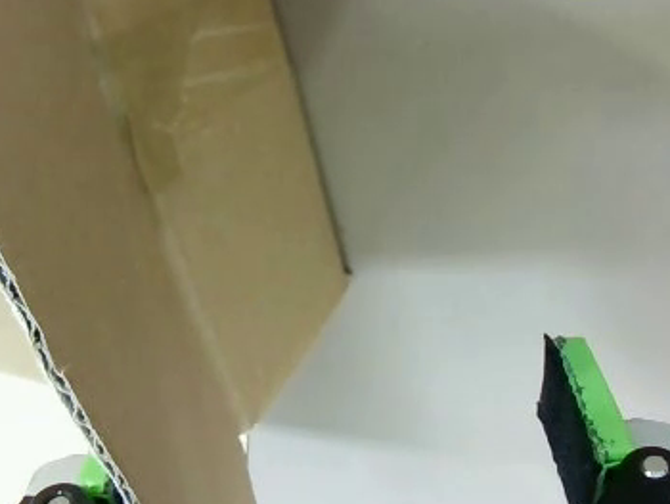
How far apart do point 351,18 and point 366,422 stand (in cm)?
21.2

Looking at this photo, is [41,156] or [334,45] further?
[334,45]

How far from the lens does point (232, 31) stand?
0.714 ft

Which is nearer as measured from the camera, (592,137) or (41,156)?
(41,156)

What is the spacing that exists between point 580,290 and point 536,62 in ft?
0.31

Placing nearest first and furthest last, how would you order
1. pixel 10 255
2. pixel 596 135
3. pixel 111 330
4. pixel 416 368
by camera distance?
pixel 10 255, pixel 111 330, pixel 596 135, pixel 416 368

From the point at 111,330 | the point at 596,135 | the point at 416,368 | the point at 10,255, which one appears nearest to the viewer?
the point at 10,255

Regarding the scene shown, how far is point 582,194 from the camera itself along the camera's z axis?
24.5cm

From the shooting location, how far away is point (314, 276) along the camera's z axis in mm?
288

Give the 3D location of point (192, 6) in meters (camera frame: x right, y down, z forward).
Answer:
(-0.042, -0.072, 0.194)

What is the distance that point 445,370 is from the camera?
320mm

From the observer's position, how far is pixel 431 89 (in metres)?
0.25

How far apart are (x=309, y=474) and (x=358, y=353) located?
0.389 ft

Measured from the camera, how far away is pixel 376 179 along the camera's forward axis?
0.915 feet

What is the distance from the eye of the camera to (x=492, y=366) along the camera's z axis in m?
0.31

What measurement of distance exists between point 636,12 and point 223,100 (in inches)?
5.38

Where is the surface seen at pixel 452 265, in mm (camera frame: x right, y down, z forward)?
(49, 6, 287)

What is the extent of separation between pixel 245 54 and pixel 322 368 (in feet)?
0.59

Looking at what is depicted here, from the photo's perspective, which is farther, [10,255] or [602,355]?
[602,355]

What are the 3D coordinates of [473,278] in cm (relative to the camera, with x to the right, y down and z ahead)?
(5.7, 1.1, 28.6)

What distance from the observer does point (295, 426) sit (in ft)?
1.29

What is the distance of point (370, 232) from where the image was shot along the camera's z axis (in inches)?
11.61

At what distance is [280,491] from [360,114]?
277 millimetres
